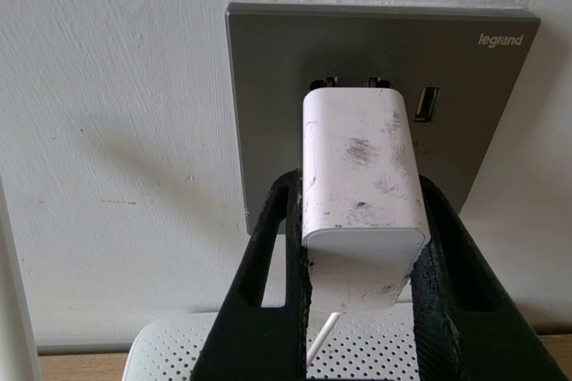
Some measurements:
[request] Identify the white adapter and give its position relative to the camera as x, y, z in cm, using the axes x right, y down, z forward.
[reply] [1.1, 0.8, 9.7]
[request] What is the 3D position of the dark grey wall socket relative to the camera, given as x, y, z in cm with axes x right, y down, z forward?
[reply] [3.7, -4.4, 11.9]
